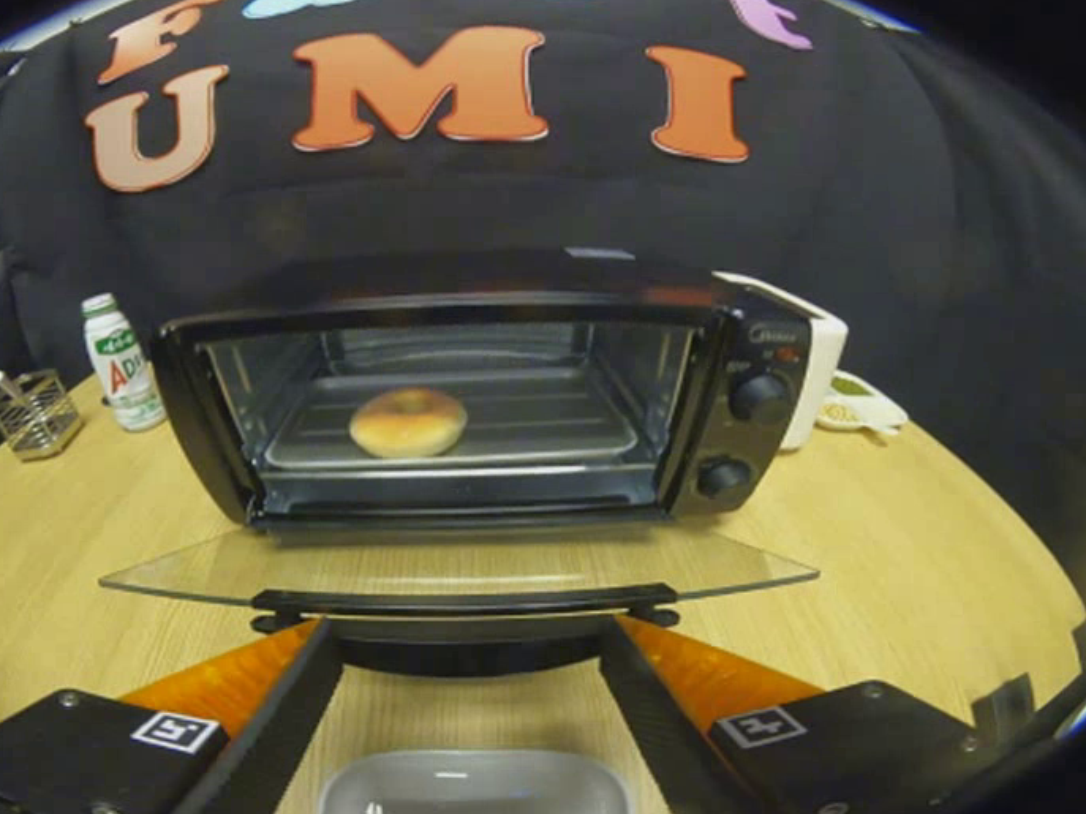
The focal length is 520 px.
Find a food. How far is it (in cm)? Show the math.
Position in the image: (408, 424)
Endpoints: (350, 423), (465, 423)
Apparent span = 465 - 350 = 115 px
Actual span: about 7.3 cm
Distance = focal length * actual span / apparent span = 520 * 7.3 / 115 = 33.0 cm
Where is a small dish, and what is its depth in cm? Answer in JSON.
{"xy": [862, 410], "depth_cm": 50.0}
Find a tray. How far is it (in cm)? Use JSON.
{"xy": [539, 437], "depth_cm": 34.1}
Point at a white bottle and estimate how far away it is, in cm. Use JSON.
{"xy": [124, 362], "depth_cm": 47.1}
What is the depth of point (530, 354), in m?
0.469
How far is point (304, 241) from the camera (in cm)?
84.6
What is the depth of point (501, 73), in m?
0.645
